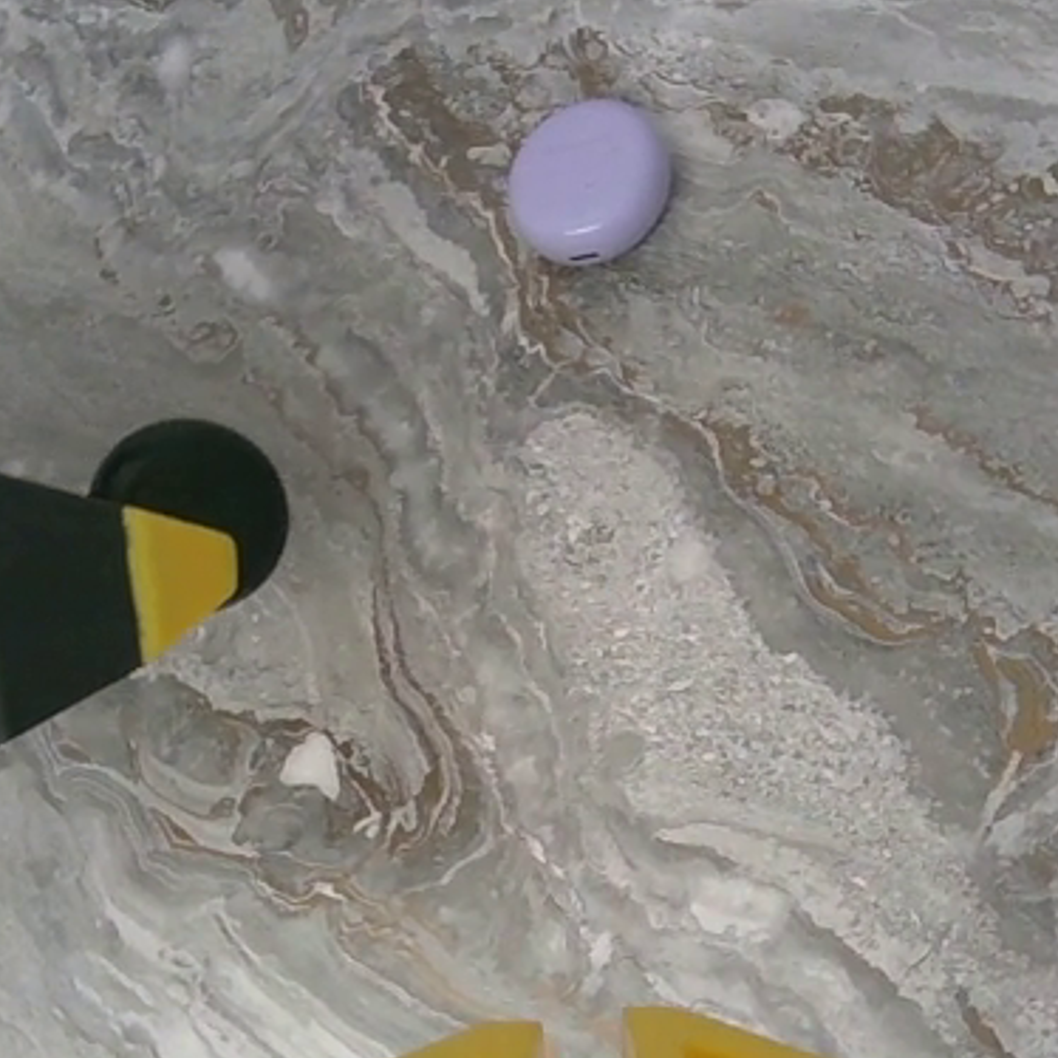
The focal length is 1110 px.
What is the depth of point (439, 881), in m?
0.307
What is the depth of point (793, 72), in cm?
32.4
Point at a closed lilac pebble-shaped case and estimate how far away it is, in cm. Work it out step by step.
Pixel: (589, 182)
Edge pixels: (507, 182), (671, 182)
Size in pixels = 671 - 507 = 164 px
Physical size ≈ 5.0 cm
Distance from the camera = focal length · physical size / size in pixels = 1110 · 5.0 / 164 = 33.8 cm
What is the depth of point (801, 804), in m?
0.276
